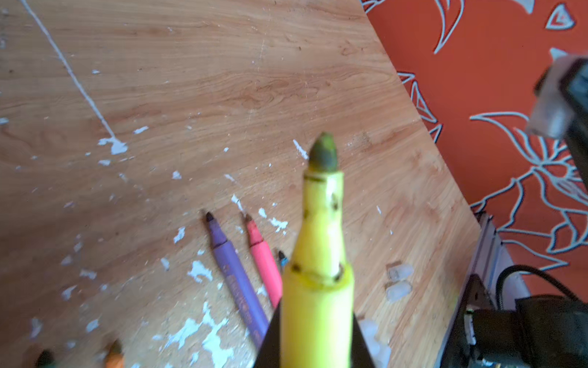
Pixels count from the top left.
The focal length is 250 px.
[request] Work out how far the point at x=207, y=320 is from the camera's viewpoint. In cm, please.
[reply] About 19.0 centimeters
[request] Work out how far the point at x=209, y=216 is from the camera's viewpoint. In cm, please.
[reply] About 20.5 centimeters
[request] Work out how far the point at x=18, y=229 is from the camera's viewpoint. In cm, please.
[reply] About 15.2 centimeters
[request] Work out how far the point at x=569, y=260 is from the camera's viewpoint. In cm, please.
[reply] About 50.0 centimeters
